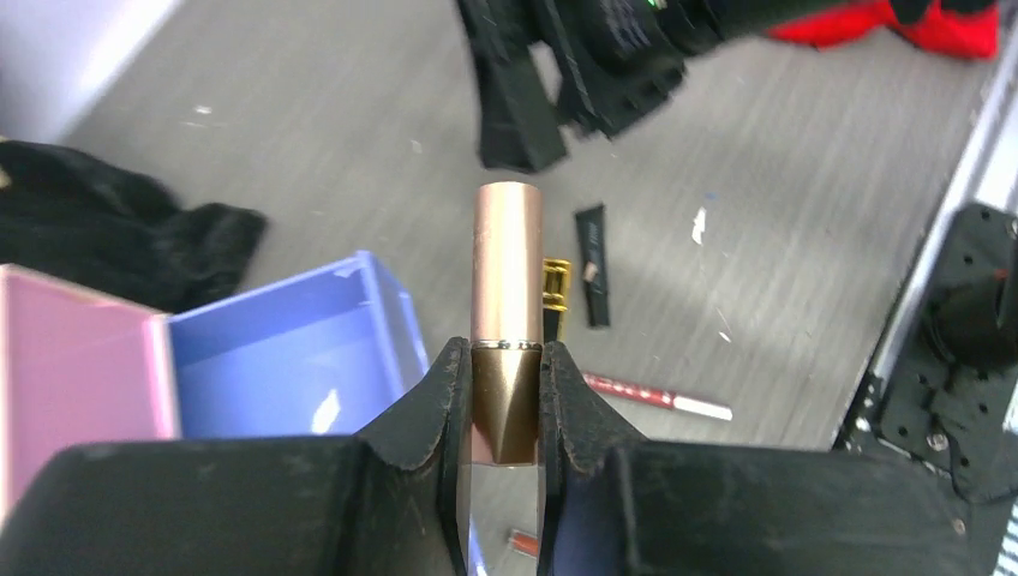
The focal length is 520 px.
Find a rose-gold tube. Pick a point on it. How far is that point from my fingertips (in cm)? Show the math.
Where the fingertips would meet: pixel (500, 353), depth ≈ 14.9 cm
Rose-gold tube: pixel (507, 339), depth ≈ 13.8 cm
Ahead = object depth − fingertip depth = 13.8 − 14.9 = -1.1 cm
Right of the fingertips ≈ 0.2 cm
Down from the fingertips ≈ -0.5 cm
Straight-line distance = √(ahead² + right² + down²) = √((-1.1)² + 0.2² + (-0.5)²) = 1.2 cm
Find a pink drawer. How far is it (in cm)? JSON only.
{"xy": [87, 359], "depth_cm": 20.7}
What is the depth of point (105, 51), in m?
0.504
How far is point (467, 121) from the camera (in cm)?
45.3
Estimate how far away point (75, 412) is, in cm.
19.5
